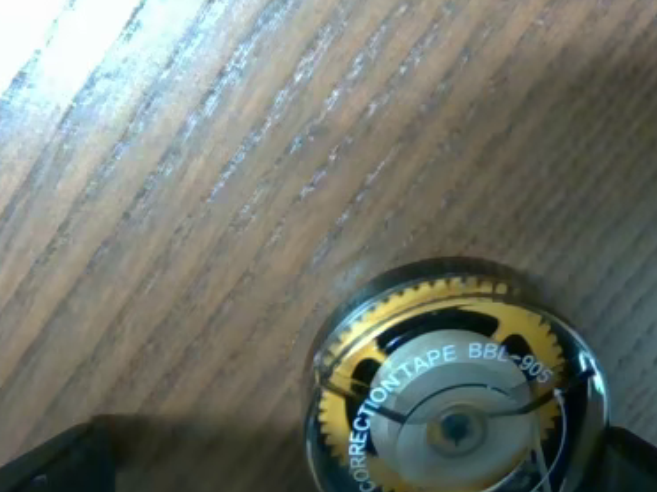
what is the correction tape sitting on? a brown wood-grain surface
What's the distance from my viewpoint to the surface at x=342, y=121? It's about 3.4 in away.
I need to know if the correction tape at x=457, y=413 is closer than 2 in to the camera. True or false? false
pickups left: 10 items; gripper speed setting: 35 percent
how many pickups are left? 10 items
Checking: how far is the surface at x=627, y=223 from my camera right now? 3.7 in from the camera.
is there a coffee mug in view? no, there isn't
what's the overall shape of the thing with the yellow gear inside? round, like a disc
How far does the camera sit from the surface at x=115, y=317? Somewhere near 3.7 in.
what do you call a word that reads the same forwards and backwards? it's called a palindrome, like level.
